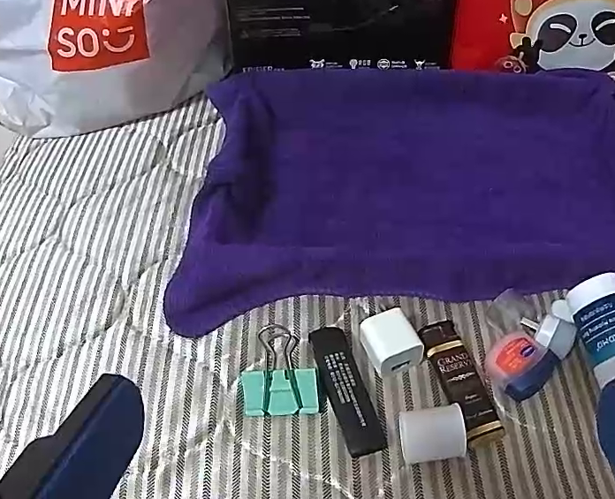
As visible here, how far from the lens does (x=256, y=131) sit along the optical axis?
0.427 m

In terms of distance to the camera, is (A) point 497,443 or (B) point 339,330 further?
(B) point 339,330

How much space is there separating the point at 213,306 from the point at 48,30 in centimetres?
27.0

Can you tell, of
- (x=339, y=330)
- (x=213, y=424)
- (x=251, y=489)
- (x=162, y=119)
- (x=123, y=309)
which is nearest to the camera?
(x=251, y=489)

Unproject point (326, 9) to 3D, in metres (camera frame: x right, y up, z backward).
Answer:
(0.013, 0.214, -0.452)

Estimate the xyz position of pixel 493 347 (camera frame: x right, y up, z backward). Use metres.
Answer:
(0.106, -0.058, -0.297)

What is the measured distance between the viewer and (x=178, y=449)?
11.20 inches

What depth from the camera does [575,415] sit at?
0.277m

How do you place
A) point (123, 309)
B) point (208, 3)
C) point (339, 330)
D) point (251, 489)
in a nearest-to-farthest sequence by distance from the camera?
point (251, 489)
point (339, 330)
point (123, 309)
point (208, 3)

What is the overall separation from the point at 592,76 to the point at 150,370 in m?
0.440

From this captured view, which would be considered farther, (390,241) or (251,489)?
(390,241)

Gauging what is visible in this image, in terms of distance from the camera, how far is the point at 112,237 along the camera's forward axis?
0.392 metres

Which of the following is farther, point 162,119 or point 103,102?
point 162,119

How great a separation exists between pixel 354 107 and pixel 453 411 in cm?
28.7

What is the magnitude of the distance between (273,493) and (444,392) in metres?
0.112

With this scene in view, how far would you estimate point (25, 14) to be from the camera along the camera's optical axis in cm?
38.3

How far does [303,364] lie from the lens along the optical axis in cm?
31.5

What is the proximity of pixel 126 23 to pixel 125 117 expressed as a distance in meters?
0.111

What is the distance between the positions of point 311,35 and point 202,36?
10.0 cm

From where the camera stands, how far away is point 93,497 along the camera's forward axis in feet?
0.289

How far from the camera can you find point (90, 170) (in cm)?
44.4

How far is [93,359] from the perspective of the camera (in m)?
0.323

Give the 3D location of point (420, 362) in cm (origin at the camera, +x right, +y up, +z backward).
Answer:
(6.5, -6.7, -30.9)
